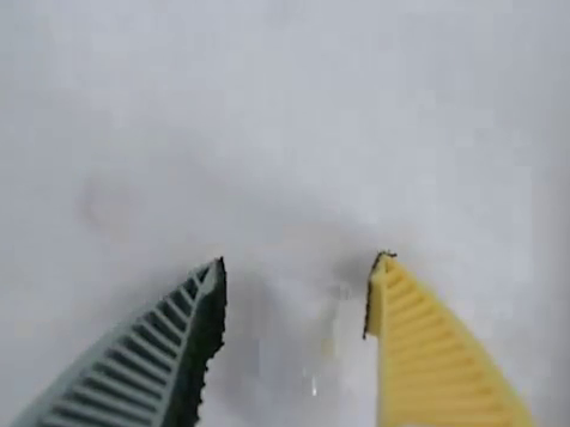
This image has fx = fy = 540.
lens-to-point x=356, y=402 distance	146 mm
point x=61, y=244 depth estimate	146 mm
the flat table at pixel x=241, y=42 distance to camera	140 mm
